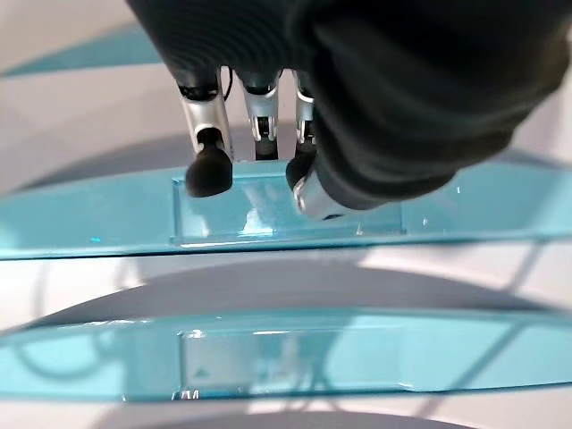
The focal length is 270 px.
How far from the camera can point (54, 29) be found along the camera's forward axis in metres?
0.15

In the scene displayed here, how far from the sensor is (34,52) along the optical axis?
0.15 metres

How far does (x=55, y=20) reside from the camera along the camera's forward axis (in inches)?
5.97
